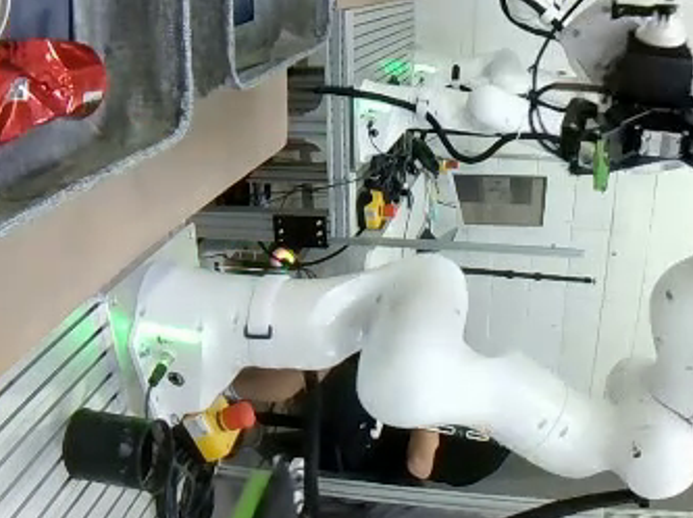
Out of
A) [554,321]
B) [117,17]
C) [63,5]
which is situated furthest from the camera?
[554,321]

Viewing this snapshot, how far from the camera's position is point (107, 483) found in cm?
79.5

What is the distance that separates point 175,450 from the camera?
0.991 m

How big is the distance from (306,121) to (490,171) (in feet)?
3.867

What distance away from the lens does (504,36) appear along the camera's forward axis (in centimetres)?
359.5

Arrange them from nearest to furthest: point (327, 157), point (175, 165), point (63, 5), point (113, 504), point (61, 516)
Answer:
1. point (63, 5)
2. point (175, 165)
3. point (61, 516)
4. point (113, 504)
5. point (327, 157)

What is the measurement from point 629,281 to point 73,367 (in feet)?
11.805

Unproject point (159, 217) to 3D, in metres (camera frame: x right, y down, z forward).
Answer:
(-0.173, -0.039, 0.683)

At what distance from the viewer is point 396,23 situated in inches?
96.49

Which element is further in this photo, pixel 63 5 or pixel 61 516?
pixel 61 516

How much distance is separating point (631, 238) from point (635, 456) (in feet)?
10.824

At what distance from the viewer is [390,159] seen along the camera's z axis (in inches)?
86.50

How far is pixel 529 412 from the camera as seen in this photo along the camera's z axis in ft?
2.569

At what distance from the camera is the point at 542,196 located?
2913 mm

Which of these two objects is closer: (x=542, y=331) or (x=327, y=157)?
(x=327, y=157)

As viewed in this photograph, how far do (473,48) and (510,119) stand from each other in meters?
1.772

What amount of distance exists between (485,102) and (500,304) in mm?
2284

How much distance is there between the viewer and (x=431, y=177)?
283.7cm

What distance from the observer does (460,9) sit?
3.596 meters

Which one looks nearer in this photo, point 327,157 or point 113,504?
point 113,504

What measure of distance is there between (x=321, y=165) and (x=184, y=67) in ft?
5.274

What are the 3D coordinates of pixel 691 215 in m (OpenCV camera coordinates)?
(1.791, -0.245, 3.650)

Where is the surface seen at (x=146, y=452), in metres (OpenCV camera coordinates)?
(-0.225, 0.209, 0.799)
